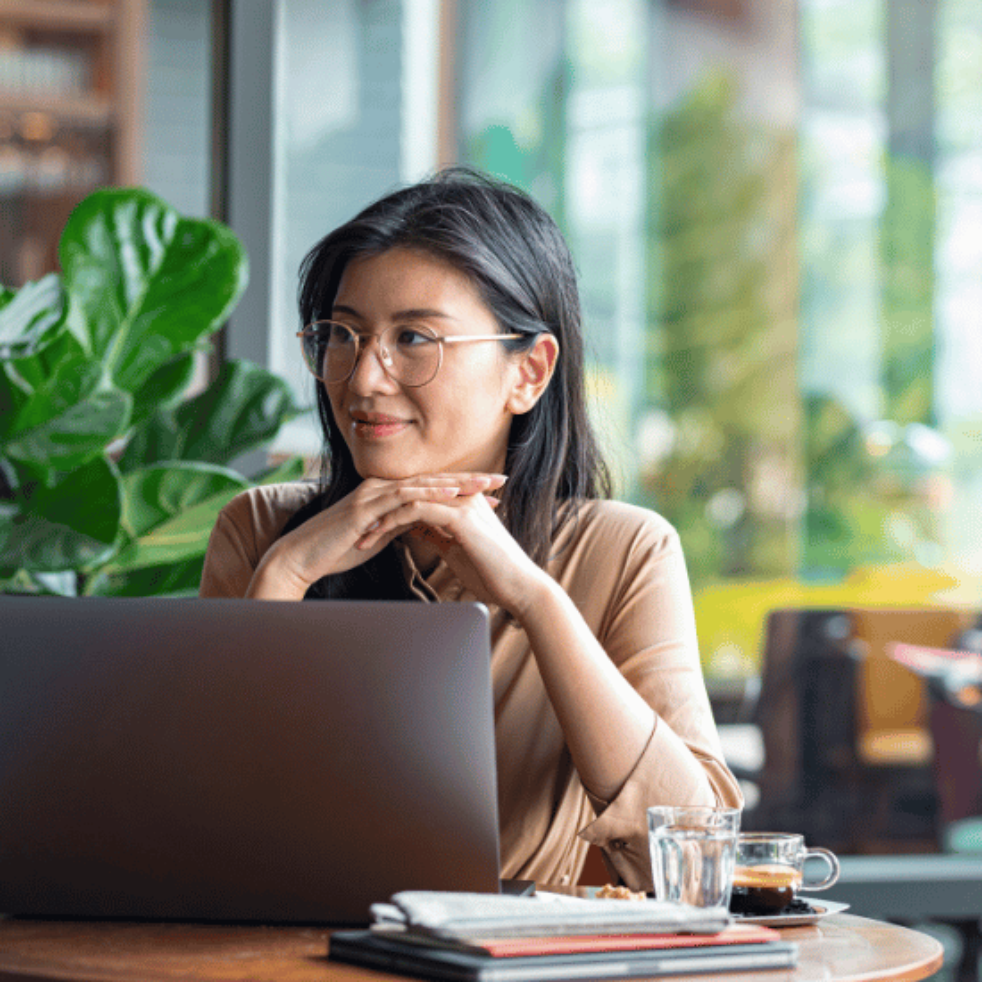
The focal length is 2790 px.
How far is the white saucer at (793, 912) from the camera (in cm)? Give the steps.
Edge pixels: (734, 921), (847, 903)
Real span ≈ 9.2 cm
Apparent span = √((847 - 734)² + (921 - 903)²) = 114 px
Depth = focal length × real span / apparent span = 2790 × 9.2 / 114 = 225.2 cm
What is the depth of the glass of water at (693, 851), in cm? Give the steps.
Edge pixels: (694, 806), (694, 906)
Real span ≈ 7.7 cm
Apparent span = 906 - 806 = 100 px
Depth = focal length × real span / apparent span = 2790 × 7.7 / 100 = 214.8 cm
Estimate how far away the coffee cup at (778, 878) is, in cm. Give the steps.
Edge pixels: (733, 873), (839, 873)
Real span ≈ 8.6 cm
Apparent span = 839 - 733 = 106 px
Depth = focal length × real span / apparent span = 2790 × 8.6 / 106 = 226.4 cm
